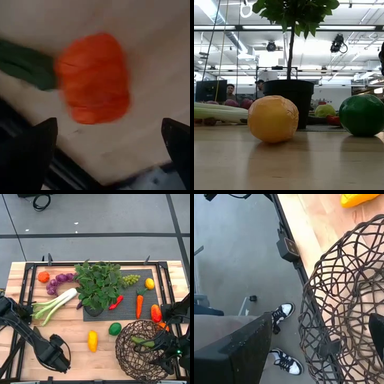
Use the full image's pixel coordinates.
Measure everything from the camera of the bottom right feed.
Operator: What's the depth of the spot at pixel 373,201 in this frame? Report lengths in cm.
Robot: 35.0 centimetres
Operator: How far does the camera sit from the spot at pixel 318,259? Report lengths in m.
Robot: 0.406 metres
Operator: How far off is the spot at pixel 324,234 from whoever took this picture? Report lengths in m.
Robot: 0.405 metres
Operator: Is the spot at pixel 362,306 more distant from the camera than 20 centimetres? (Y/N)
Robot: Y
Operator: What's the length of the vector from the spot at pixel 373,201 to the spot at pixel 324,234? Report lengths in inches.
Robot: 4.9 inches
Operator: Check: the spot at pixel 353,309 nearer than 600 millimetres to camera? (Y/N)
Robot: Y
